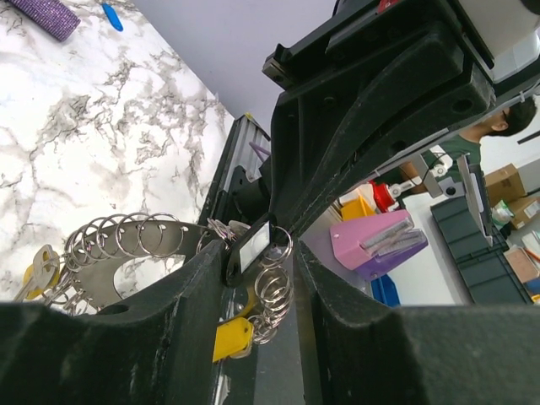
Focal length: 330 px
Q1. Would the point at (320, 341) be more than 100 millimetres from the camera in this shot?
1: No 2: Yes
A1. 1

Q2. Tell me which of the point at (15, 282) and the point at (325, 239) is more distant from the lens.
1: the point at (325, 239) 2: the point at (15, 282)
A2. 1

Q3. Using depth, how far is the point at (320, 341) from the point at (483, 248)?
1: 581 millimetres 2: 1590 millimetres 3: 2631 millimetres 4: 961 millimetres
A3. 3

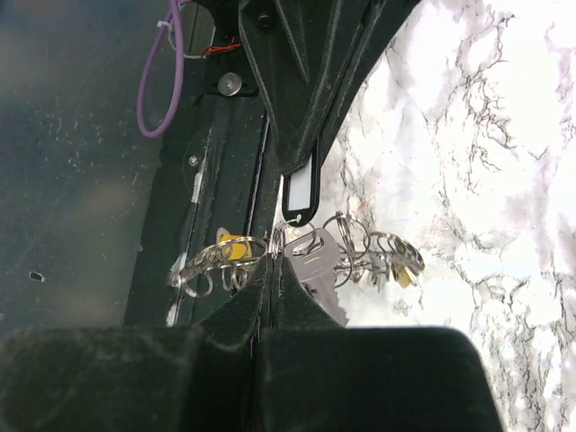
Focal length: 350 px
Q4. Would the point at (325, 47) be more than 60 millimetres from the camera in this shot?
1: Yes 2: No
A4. 1

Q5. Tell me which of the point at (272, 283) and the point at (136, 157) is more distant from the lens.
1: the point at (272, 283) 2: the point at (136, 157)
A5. 2

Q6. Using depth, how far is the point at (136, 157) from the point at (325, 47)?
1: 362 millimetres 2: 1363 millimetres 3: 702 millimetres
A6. 1

